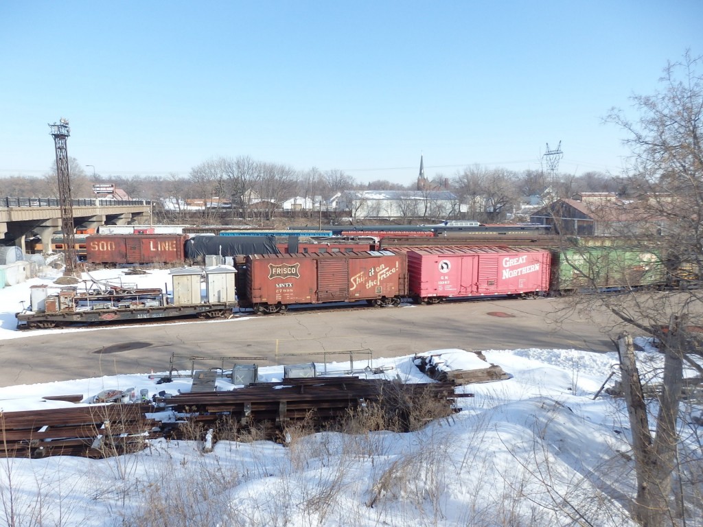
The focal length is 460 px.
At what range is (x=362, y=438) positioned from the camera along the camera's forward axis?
704 cm

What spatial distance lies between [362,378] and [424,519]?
23.5 feet

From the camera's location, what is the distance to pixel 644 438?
5.43 metres

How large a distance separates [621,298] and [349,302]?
14.7 m

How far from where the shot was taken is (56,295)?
57.7 feet

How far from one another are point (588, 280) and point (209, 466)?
651 cm

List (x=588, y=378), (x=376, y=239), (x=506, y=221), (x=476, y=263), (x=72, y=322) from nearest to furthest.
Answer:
(x=588, y=378) < (x=72, y=322) < (x=476, y=263) < (x=376, y=239) < (x=506, y=221)

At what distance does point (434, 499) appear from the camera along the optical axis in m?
4.75

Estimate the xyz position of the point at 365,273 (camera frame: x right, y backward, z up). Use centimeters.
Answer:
(64, -2080, -45)

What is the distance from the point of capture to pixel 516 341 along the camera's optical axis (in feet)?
51.4

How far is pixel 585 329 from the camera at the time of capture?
17172 mm

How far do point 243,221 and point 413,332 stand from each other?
6053 cm

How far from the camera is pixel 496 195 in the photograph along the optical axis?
7438 cm

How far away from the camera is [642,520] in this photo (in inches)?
184

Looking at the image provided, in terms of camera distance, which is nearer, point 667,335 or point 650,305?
point 667,335

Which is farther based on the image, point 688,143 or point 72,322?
point 72,322

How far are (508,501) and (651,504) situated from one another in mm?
1543

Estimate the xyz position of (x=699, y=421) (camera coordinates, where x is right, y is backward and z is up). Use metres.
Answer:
(5.09, -6.68, -2.31)

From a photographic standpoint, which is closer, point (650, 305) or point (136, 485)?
point (136, 485)

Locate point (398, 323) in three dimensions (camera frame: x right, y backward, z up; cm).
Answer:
(187, -1820, -239)

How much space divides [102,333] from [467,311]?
14809mm

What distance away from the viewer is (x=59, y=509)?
4.98 m

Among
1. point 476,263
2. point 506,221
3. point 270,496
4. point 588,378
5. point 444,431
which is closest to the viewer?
point 270,496
